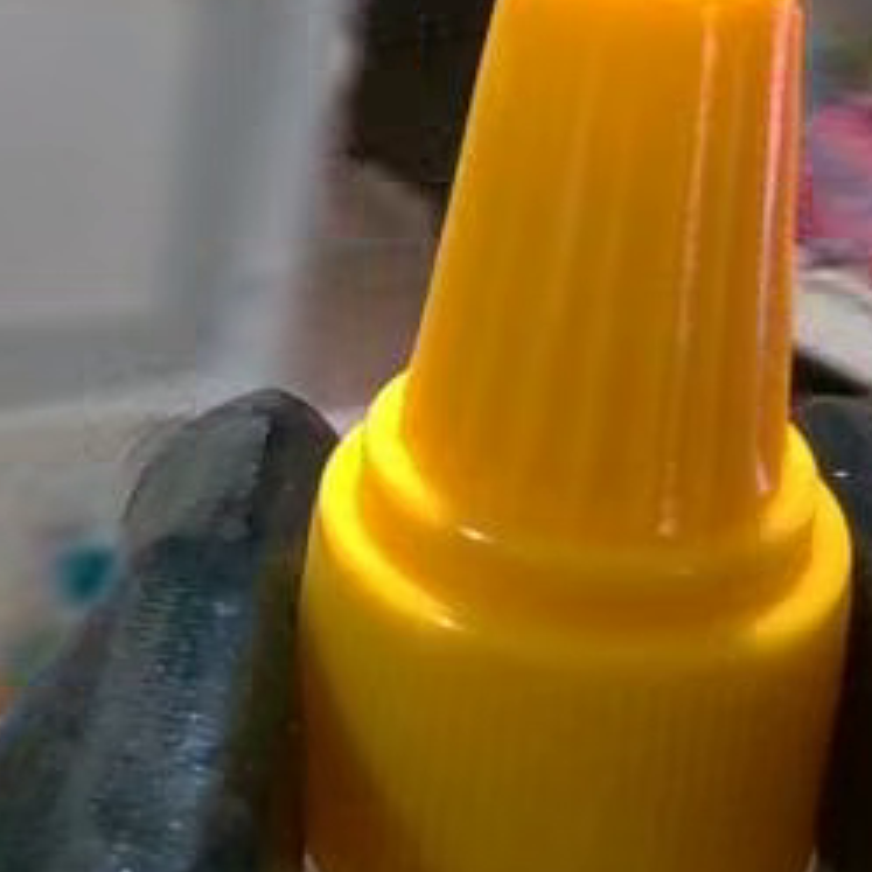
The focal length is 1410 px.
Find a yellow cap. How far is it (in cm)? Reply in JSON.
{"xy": [579, 565], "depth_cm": 6.6}
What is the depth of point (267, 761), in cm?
6.5
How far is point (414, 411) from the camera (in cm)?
7.0
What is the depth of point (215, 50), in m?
0.520
